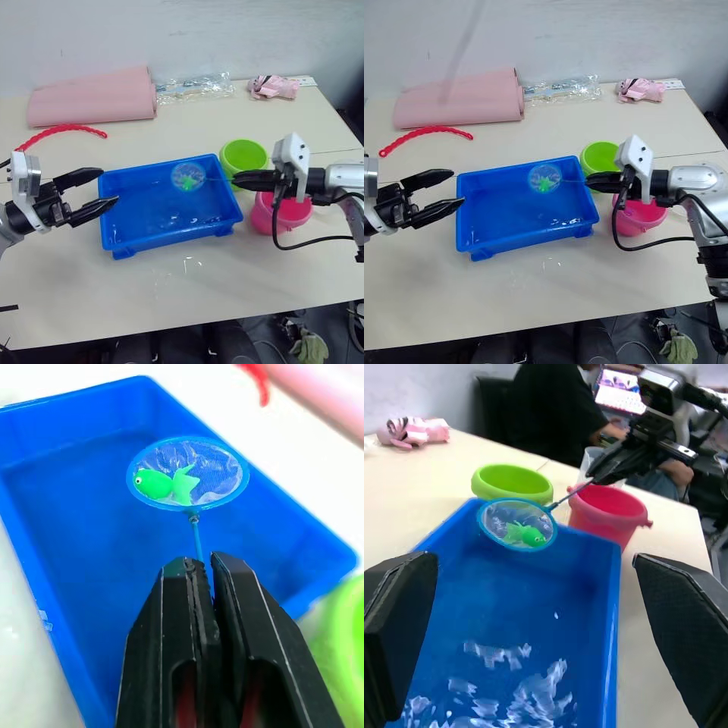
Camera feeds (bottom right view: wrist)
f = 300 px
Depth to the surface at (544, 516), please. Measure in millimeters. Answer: approx. 314 mm
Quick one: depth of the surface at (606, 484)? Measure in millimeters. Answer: approx. 355 mm
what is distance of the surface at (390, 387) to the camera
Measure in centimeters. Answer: approx. 75.0 cm
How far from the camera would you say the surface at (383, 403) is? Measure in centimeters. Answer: approx. 74.9 cm
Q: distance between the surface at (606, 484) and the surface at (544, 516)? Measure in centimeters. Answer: approx. 9.3 cm
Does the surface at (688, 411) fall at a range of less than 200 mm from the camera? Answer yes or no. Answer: no
